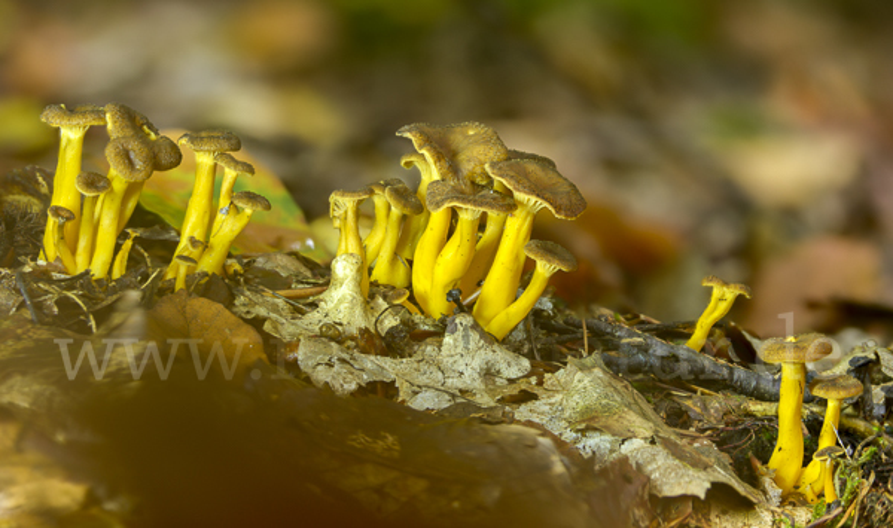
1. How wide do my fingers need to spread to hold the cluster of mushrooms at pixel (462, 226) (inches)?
3.1 in.
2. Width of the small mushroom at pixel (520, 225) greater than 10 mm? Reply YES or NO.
YES.
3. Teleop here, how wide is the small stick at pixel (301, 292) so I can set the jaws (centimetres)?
0.3 cm.
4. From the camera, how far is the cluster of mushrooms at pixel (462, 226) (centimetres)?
28.4 cm.
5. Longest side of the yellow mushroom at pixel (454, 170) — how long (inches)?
2.3 in.
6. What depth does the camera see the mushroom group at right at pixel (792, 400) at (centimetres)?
24.5 cm.
